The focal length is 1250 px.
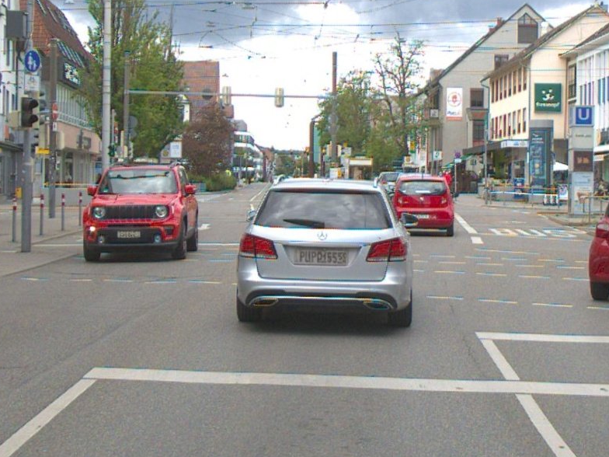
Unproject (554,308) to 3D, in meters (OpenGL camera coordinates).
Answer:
(3.02, -0.93, -15.13)

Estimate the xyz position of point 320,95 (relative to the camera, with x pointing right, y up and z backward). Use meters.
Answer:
(0.89, 6.95, -68.59)

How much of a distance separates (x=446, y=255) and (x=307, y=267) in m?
12.7

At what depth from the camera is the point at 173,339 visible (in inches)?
461

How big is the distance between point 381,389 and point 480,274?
35.3ft

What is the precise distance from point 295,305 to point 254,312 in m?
0.41

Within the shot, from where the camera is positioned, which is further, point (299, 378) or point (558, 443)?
point (299, 378)

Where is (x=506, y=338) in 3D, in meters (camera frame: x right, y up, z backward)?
(2.00, -1.04, -12.42)

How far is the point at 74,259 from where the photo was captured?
23163 mm

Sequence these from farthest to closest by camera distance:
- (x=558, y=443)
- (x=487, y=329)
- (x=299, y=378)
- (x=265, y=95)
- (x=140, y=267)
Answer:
(x=265, y=95)
(x=140, y=267)
(x=487, y=329)
(x=299, y=378)
(x=558, y=443)

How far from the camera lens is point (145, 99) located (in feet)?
249

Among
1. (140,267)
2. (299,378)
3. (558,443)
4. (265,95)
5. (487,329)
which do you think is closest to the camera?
(558,443)

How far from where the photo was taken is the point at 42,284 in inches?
713

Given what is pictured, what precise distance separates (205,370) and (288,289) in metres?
1.92

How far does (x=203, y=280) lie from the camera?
18.1m

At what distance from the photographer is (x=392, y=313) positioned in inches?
471

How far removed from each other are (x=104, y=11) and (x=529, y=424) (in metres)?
69.8

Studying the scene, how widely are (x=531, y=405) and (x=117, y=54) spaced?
223 ft

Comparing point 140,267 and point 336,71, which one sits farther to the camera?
point 336,71

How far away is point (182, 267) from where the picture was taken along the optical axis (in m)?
20.6

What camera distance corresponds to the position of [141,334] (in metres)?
12.1

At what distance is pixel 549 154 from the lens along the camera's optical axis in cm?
7445
